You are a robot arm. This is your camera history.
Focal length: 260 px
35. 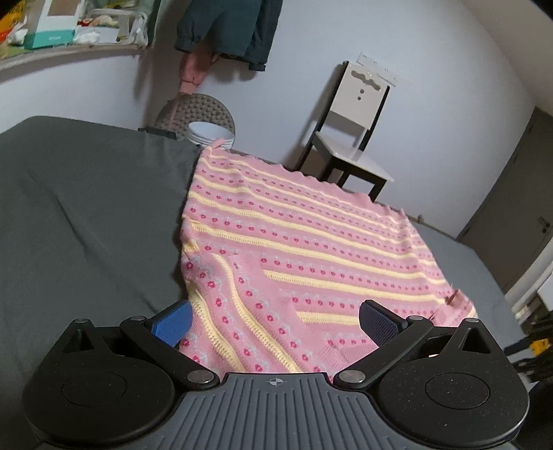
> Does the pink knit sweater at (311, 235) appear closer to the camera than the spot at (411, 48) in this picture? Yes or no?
Yes.
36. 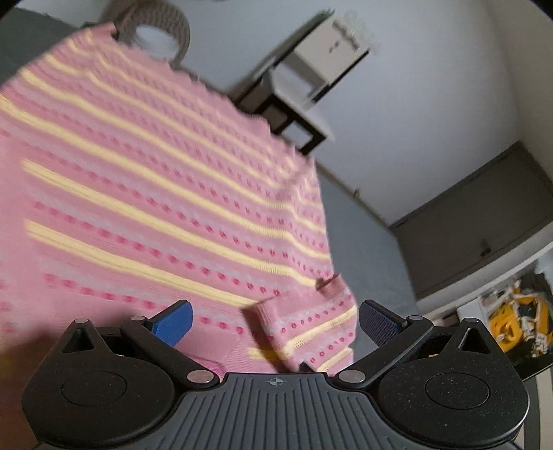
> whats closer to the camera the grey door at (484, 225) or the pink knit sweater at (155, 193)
The pink knit sweater.
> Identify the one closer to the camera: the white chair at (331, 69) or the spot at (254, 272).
The spot at (254, 272).
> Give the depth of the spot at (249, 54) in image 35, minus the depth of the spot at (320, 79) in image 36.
-0.27 m.
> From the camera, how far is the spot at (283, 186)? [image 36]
Approximately 0.40 m.
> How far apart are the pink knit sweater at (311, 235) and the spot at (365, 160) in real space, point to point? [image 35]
Approximately 1.23 m.
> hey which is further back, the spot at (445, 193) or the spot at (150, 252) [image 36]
The spot at (445, 193).
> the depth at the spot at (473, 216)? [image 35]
Approximately 2.20 m.
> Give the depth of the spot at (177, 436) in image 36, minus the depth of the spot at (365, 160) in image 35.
-1.37 m.
